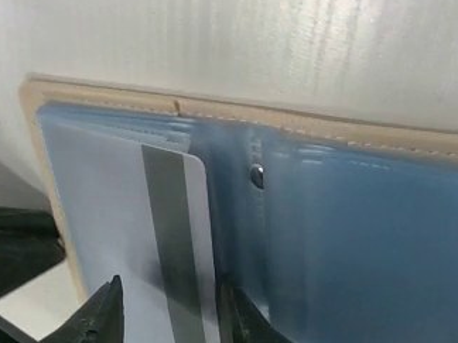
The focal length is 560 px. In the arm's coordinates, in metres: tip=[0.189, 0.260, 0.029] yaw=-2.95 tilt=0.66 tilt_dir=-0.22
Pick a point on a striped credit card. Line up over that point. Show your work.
Striped credit card: pixel (98, 212)
Spot straight below the gripper: (184, 282)
Gap right in the picture ≈ -0.030 m
Gap up in the picture ≈ 0.012 m
Picture right, in the arm's axes = (cos(yaw), sin(yaw)) = (cos(-2.95), sin(-2.95)) = (-0.982, -0.190)
Picture up, in the arm's axes = (-sin(yaw), cos(yaw)) = (0.190, -0.982)
Move = gap right × picture right + gap up × picture up = -0.030 × (-0.982, -0.190) + 0.012 × (0.190, -0.982) = (0.032, -0.006) m
Target = tip + move = (0.189, 0.260) + (0.032, -0.006) = (0.221, 0.254) m
Length of the move = √(0.032² + (-0.006)²) = 0.033 m
Already lined up (within 0.02 m)? 0.033 ≥ 0.02, so no
